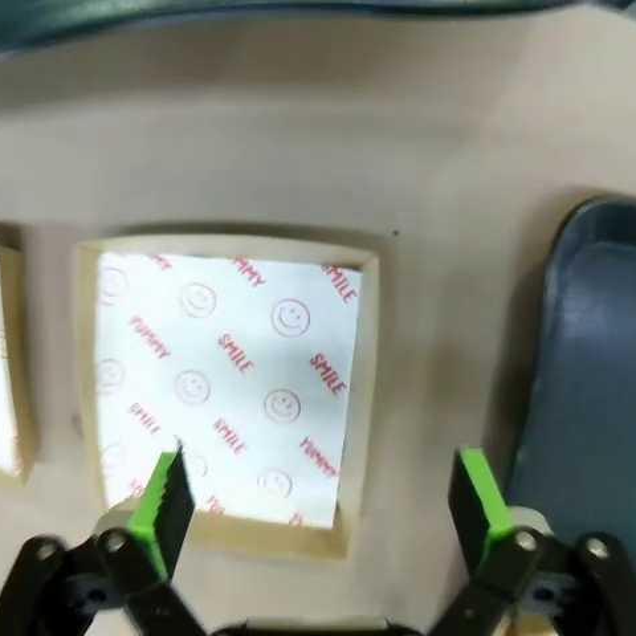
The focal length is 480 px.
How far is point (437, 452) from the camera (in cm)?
22.5
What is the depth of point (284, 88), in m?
0.196
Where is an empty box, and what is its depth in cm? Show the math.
Pixel: (228, 376)
Endpoints: (80, 387), (372, 400)
Size in the image = √((372 - 80)² + (400 - 387)²) = 292 px
Actual size ≈ 14.0 cm
Depth = focal length × actual size / size in the image = 480 × 14.0 / 292 = 23.0 cm
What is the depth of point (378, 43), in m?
0.186
